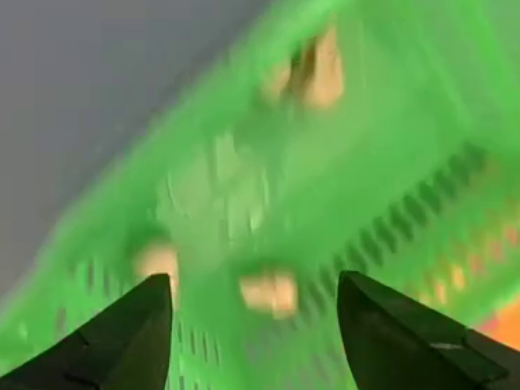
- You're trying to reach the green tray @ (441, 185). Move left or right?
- right
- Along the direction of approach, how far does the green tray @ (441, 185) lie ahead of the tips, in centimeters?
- about 6.5 cm
